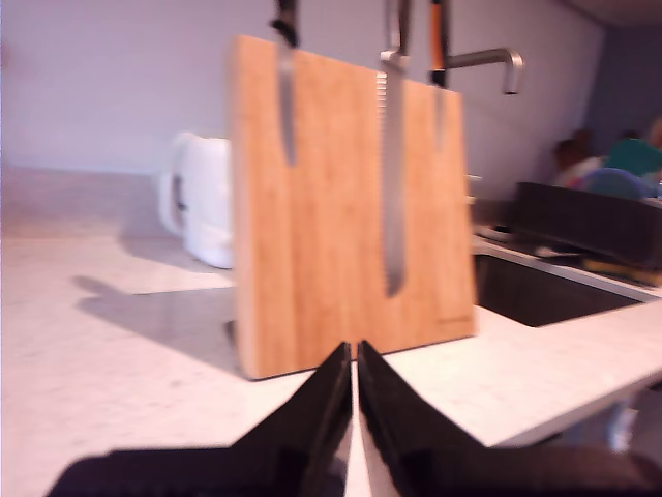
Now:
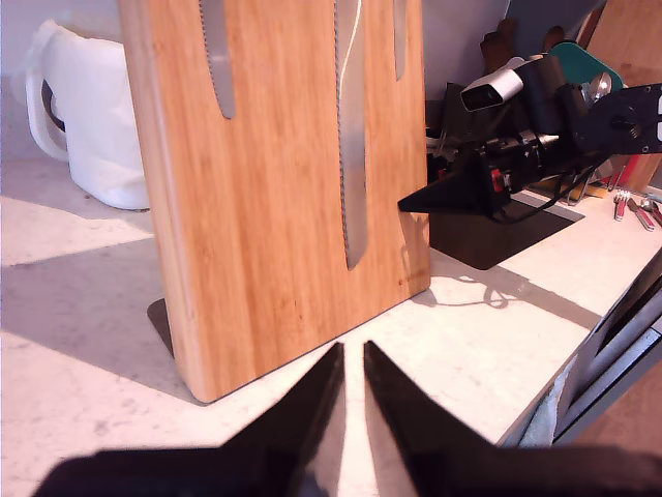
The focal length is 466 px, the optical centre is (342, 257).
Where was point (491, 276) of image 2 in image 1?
[541, 333]
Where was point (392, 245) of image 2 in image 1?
[432, 287]
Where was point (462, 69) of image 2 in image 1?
[537, 173]
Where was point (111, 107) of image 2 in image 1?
[218, 185]
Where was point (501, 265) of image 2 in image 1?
[555, 326]
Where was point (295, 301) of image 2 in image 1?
[337, 315]
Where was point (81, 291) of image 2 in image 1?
[179, 310]
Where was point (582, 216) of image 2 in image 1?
[657, 298]
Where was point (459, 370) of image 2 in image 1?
[486, 389]
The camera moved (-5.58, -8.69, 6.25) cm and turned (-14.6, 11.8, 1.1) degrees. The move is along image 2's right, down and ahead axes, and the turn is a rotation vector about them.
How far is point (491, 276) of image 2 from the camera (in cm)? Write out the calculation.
Match in image 1: (541, 333)
Lens distortion: small
With the camera's turn undone = (541, 333) rotated by (14.6, -11.8, -1.1) degrees = (434, 209)
Disparity in y = 209 - 276 = -67 px
Pixels from centre = 209 - 257 = -48 px
Depth = (focal length * move down - pixels from centre * move ahead) / disparity = (466 * (-8.69) - (-48) * 6.25) / (-67) = (-4049.54 - (-300)) / (-67) = -3749.54 / (-67) = 56.0 cm
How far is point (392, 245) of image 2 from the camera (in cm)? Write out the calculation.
Match in image 1: (432, 287)
Lens distortion: small
With the camera's turn undone = (432, 287) rotated by (14.6, -11.8, -1.1) degrees = (335, 166)
Disparity in y = 166 - 245 = -79 px
Pixels from centre = 166 - 257 = -91 px
Depth = (focal length * move down - pixels from centre * move ahead) / disparity = (466 * (-8.69) - (-91) * 6.25) / (-79) = (-4049.54 - (-568.75)) / (-79) = -3480.79 / (-79) = 44.1 cm
